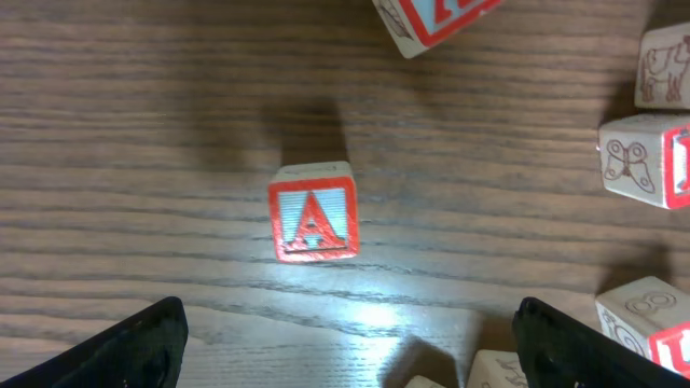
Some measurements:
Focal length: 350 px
Is the cube at (643, 140) still farther away than 7 cm along the line the tool tip is pointing? Write 1 for yes and 0 for no.
0
Is the block at (313, 192) still farther away than 2 cm along the line the tool tip is pointing? Write 1 for yes and 0 for no.
1
What's the horizontal offset of the cube at (643, 140) from the tool tip in this view?
Right: 11.0 cm
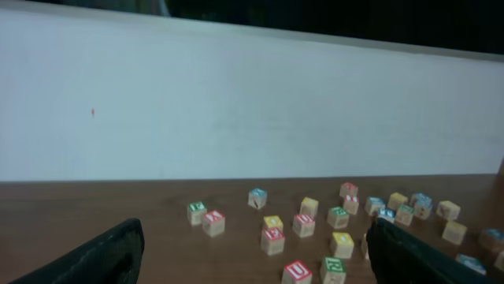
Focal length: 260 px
Is the cube at (300, 269) still farther away than 10 cm along the line the tool tip is pointing? Write 1 for yes and 0 for no.
1
Is the block at (214, 218) still farther away than 10 cm along the line the tool tip is pointing? Write 1 for yes and 0 for no.
1
What's the horizontal offset of the block at (214, 218) from the tool tip in this view?
Left: 7.1 cm
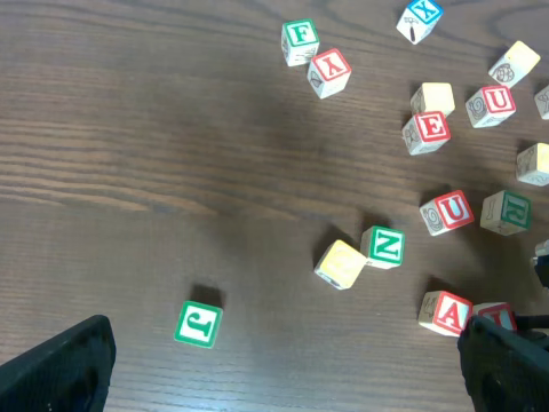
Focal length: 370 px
Is the cube at (445, 313) still farther away than 10 cm along the line the tool tip is pointing? Write 1 for yes and 0 for no.
1
What's the horizontal offset of the cube at (445, 313) from the tool tip in this view?
Right: 13.4 cm
